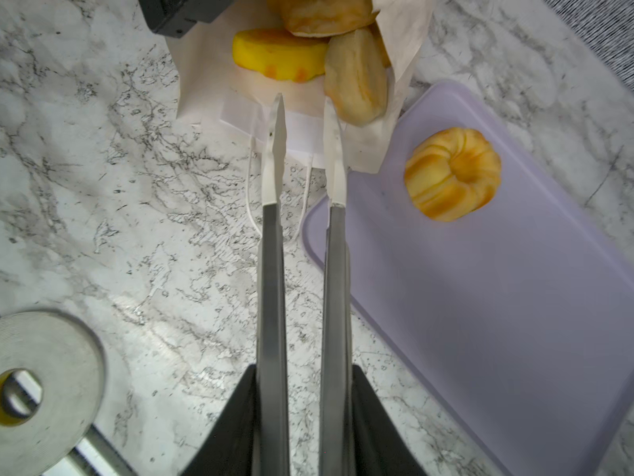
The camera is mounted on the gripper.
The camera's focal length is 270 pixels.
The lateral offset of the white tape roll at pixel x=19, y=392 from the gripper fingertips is 24.0cm left.
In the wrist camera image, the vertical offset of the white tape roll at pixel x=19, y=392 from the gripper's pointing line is 12.9cm down.
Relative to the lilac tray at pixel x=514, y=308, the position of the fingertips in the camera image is lower.
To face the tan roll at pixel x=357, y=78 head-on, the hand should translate 4.9cm right and 9.3cm up.
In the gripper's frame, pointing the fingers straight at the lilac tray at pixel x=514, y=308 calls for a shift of 23.2cm right and 11.8cm down.
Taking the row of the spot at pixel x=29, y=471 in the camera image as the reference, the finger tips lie above it.
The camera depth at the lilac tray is 29.3cm.
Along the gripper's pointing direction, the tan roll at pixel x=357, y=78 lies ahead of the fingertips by 20.7cm.
